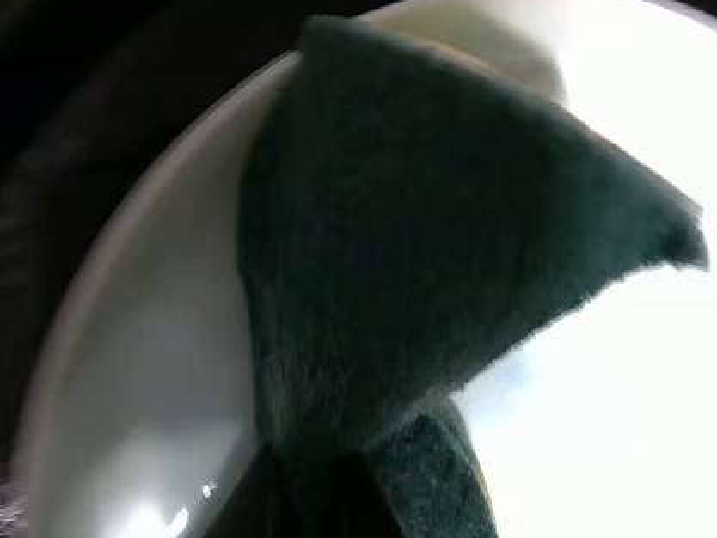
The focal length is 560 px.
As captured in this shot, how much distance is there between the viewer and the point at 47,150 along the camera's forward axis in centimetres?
9.3

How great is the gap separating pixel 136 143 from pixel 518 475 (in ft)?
0.368

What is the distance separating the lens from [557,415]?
0.137 m

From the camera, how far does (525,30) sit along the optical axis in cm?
11.8

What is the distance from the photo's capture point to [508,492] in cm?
13.5

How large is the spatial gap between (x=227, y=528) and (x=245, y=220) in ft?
0.198

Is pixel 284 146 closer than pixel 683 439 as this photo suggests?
Yes

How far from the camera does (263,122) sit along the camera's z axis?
10.7 cm

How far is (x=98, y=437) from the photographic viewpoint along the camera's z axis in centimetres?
10.5

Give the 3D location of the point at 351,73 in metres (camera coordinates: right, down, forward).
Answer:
(-0.002, -0.038, 0.110)

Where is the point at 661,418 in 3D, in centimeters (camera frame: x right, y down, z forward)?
(7.2, 3.6, 13.9)

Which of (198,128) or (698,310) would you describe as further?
(698,310)

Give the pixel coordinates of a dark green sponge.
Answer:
[441,258]

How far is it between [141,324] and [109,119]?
0.038 metres

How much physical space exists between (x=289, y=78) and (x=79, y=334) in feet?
0.207

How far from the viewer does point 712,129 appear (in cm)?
13.2

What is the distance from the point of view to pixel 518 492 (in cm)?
13.6
